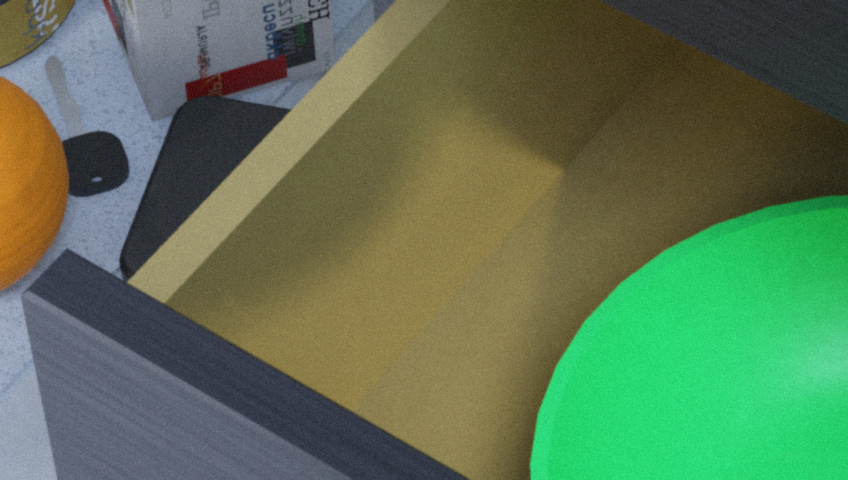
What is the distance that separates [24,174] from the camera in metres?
0.98

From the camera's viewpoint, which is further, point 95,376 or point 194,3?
point 194,3

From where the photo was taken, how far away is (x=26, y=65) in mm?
1070

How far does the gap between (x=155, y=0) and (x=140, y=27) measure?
0.035ft

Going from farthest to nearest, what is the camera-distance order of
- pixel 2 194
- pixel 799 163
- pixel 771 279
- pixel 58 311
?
pixel 2 194 > pixel 799 163 > pixel 771 279 > pixel 58 311

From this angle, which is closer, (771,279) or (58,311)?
(58,311)

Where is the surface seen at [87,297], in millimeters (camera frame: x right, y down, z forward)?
(-55, 9, 577)

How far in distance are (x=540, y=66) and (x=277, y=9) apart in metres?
0.35

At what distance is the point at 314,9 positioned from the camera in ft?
3.42

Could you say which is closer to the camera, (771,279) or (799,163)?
(771,279)

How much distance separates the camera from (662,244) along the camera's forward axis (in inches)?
28.07

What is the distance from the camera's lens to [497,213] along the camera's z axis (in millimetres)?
707

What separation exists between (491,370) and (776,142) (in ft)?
0.27

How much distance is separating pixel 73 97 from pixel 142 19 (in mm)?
51

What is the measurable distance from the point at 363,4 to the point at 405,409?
1.328ft

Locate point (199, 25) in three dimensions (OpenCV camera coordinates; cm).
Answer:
(-6.5, -6.2, 102.9)

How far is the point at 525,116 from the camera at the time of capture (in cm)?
69.6

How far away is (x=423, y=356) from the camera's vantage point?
2.289 feet

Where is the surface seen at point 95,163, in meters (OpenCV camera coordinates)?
(-0.096, -0.022, 1.041)

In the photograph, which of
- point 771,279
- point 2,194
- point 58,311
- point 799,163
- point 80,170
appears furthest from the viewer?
point 80,170

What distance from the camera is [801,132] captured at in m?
0.73

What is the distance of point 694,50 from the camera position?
0.74 m

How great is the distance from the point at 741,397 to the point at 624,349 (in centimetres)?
2.8
